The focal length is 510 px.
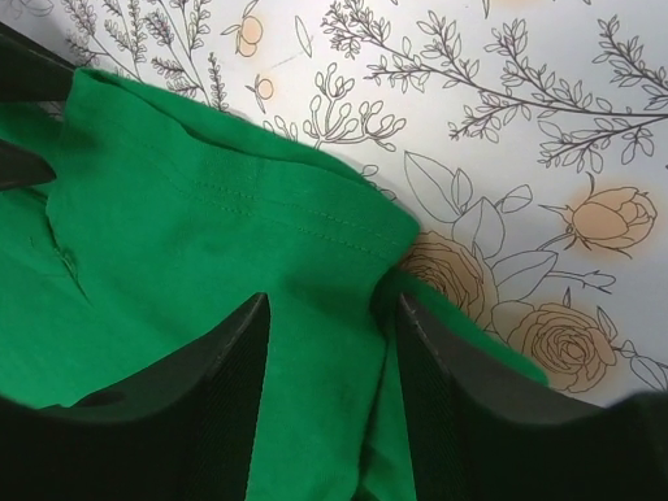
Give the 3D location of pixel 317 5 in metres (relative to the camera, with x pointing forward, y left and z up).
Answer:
(0.160, 0.005, 0.078)

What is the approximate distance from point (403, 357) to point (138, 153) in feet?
0.459

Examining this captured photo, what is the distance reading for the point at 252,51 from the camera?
0.176 metres

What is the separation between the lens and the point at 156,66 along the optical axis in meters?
0.200

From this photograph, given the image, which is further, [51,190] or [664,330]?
[51,190]

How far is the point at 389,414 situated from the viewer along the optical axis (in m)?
0.174

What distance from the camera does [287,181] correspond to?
0.559ft

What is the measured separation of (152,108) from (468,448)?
17.9 centimetres

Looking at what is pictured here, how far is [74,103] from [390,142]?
14.0 cm

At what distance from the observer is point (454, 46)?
0.141 m

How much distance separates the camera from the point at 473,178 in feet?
0.484

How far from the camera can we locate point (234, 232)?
0.185m

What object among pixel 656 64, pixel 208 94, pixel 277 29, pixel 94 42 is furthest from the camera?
pixel 94 42

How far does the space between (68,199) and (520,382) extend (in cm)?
20.9

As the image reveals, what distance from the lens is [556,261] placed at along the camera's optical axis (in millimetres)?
141

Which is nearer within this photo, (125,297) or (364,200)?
(364,200)

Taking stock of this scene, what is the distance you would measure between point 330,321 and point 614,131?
99 millimetres

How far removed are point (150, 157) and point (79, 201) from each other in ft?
0.149

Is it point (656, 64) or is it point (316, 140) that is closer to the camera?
point (656, 64)

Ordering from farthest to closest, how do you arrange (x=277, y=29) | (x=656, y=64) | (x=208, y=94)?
1. (x=208, y=94)
2. (x=277, y=29)
3. (x=656, y=64)

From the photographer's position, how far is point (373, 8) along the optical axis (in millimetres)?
151

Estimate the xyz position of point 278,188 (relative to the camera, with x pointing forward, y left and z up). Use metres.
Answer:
(0.173, 0.019, 0.021)

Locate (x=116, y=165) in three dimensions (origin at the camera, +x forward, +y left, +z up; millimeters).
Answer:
(211, 90, 35)
